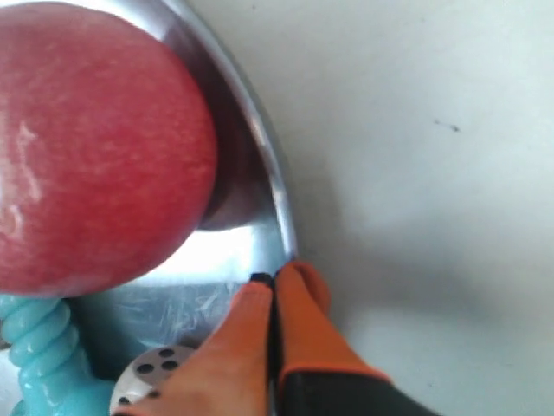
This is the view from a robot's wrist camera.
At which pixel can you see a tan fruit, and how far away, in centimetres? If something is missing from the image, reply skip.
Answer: skip
Compare the depth of pixel (449, 114) and pixel (233, 333). Which is farther?
Answer: pixel (449, 114)
